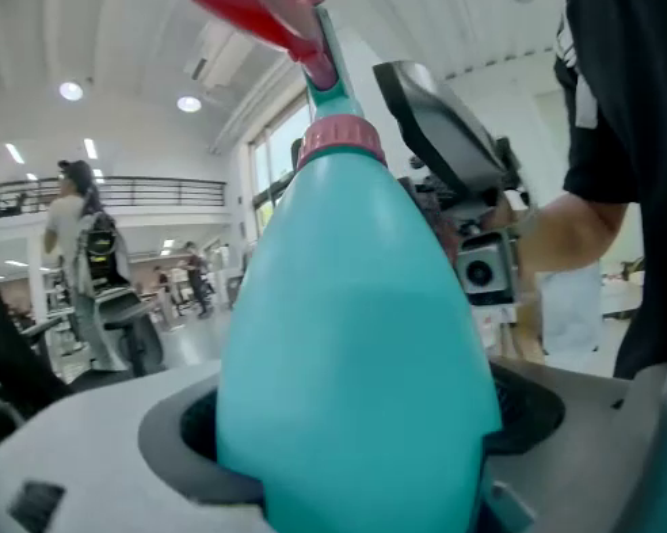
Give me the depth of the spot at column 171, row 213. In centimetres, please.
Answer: ~462.5 centimetres
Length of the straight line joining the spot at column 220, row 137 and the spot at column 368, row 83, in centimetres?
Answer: ~458.1 centimetres
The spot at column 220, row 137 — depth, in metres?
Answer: ~4.890 metres
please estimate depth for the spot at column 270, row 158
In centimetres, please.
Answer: ~470.6 centimetres
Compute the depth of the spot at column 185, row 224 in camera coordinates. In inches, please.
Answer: ~191.8 inches
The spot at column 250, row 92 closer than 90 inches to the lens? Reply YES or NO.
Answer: NO
